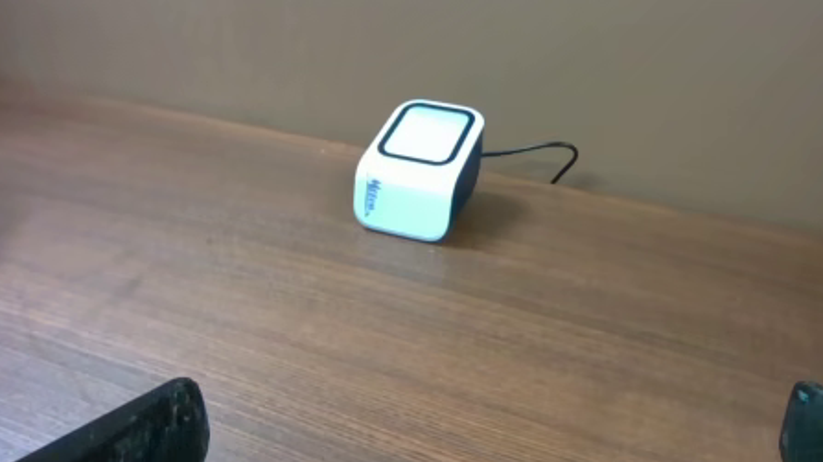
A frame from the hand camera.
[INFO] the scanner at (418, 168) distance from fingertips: 16.5 inches
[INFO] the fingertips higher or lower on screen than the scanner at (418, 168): lower
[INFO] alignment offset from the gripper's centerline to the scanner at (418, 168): 2.6 inches left, 4.8 inches down
